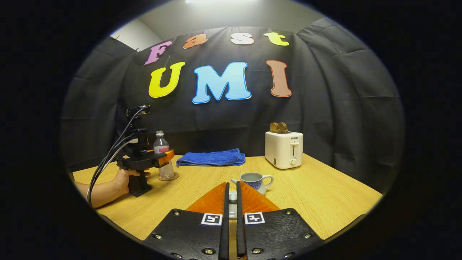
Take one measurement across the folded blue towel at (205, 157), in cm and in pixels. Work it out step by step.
True size ≈ 35.1 cm
Edges: (179, 158), (245, 156)
Size in pixels = sqrt((245 - 179)^2 + (158 - 156)^2) = 66 px
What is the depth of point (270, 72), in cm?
62.4
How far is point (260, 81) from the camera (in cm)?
62.8
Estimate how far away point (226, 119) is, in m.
0.655
